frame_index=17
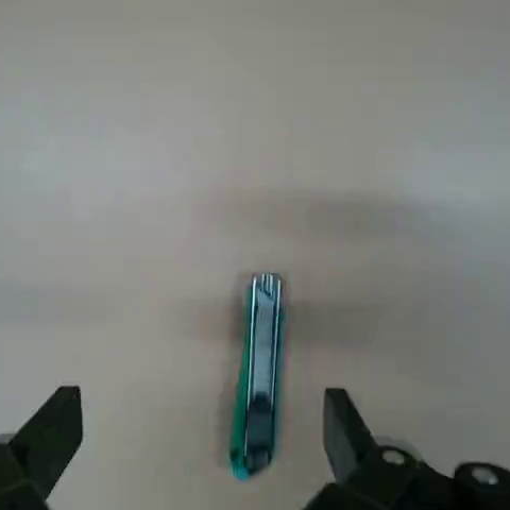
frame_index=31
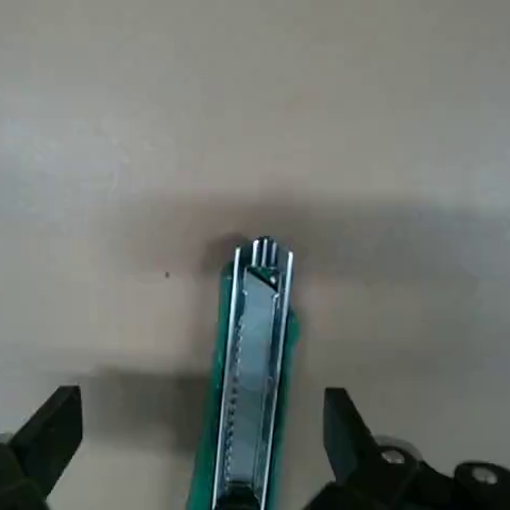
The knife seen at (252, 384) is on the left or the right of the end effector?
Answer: Right for the knife seen at (252, 384).
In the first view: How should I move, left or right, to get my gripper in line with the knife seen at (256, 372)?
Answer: Easy: right.
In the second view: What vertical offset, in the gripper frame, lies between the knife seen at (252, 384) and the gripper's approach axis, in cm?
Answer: Estimate: 0.6 cm up.
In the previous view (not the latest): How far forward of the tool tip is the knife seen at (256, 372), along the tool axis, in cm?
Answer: I'd say 16.3 cm.
